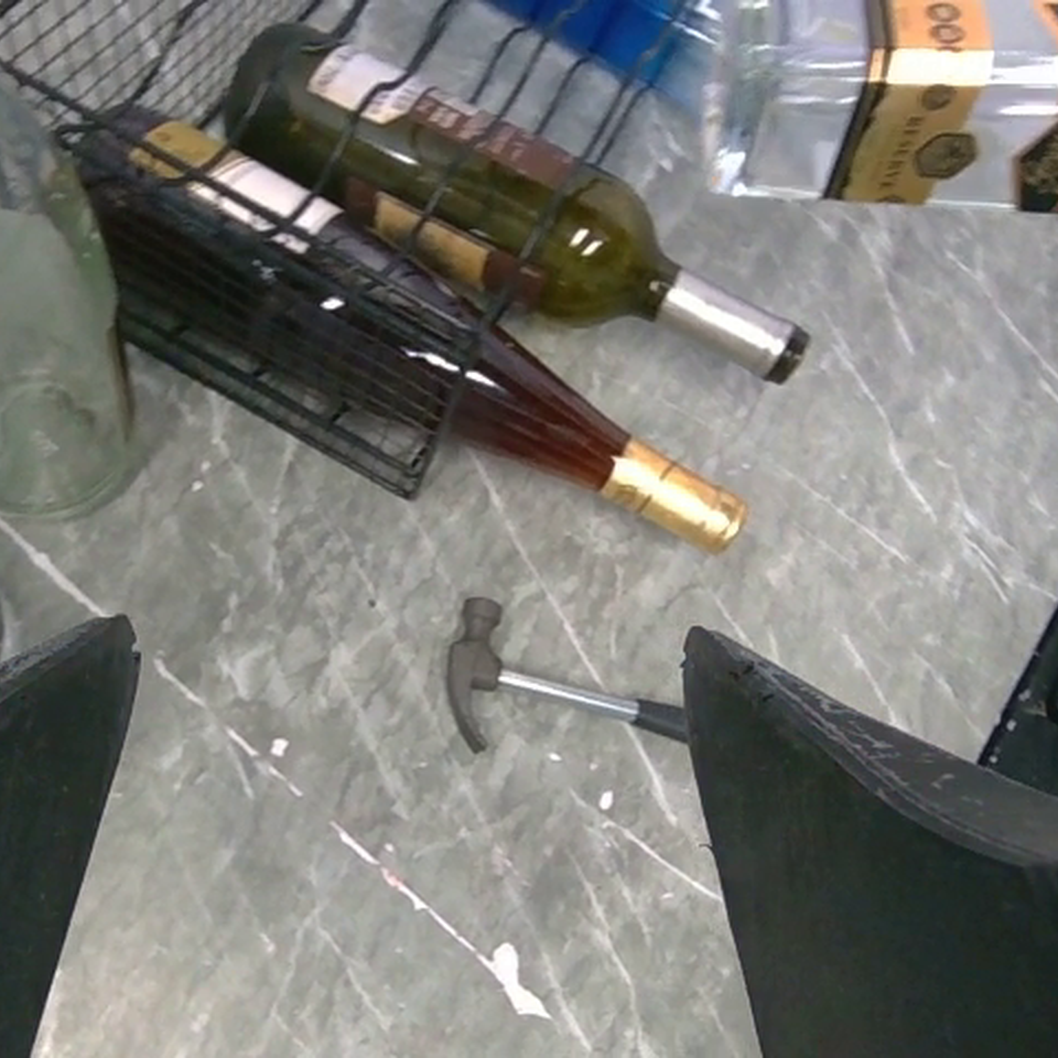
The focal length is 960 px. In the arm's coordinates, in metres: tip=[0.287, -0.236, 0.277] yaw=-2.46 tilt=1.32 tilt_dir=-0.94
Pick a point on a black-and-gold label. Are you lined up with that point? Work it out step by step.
Black-and-gold label: pixel (911, 148)
Where the gripper would land, going straight down: (305, 839)
Offset right in the image: about 0.176 m
Offset up in the image: about 0.204 m
Image right, in the arm's axes = (cos(yaw), sin(yaw)) = (cos(-2.46), sin(-2.46)) = (-0.777, -0.630)
Image up, in the arm's axes = (-sin(yaw), cos(yaw)) = (0.630, -0.777)
Move = offset right * image right + offset up * image up = 0.176 * (-0.777, -0.630) + 0.204 * (0.630, -0.777) = (-0.008, -0.269) m
Target = tip + move = (0.287, -0.236) + (-0.008, -0.269) = (0.279, -0.505) m
Length of the move = sqrt((-0.008)^2 + (-0.269)^2) = 0.269 m
Lined up (within 0.02 m)? 0.269 >= 0.02, so no
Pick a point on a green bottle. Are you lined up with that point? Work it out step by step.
Green bottle: pixel (430, 148)
Where the gripper would land, going straight down: (305, 839)
Offset right in the image: about 0.031 m
Offset up in the image: about 0.286 m
Image right, in the arm's axes = (cos(yaw), sin(yaw)) = (cos(-2.46), sin(-2.46)) = (-0.777, -0.630)
Image up, in the arm's axes = (-sin(yaw), cos(yaw)) = (0.630, -0.777)
Move = offset right * image right + offset up * image up = 0.031 * (-0.777, -0.630) + 0.286 * (0.630, -0.777) = (0.156, -0.242) m
Target = tip + move = (0.287, -0.236) + (0.156, -0.242) = (0.443, -0.478) m
Length of the move = sqrt(0.156^2 + (-0.242)^2) = 0.288 m
Lined up (within 0.02 m)? 0.288 >= 0.02, so no
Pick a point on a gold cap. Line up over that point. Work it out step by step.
Gold cap: pixel (651, 483)
Where the gripper would land, going straight down: (305, 839)
Offset right in the image: about 0.136 m
Offset up in the image: about 0.147 m
Image right, in the arm's axes = (cos(yaw), sin(yaw)) = (cos(-2.46), sin(-2.46)) = (-0.777, -0.630)
Image up, in the arm's axes = (-sin(yaw), cos(yaw)) = (0.630, -0.777)
Move = offset right * image right + offset up * image up = 0.136 * (-0.777, -0.630) + 0.147 * (0.630, -0.777) = (-0.013, -0.200) m
Target = tip + move = (0.287, -0.236) + (-0.013, -0.200) = (0.274, -0.436) m
Length of the move = sqrt((-0.013)^2 + (-0.200)^2) = 0.200 m
Lined up already (within 0.02 m)? 0.200 >= 0.02, so no
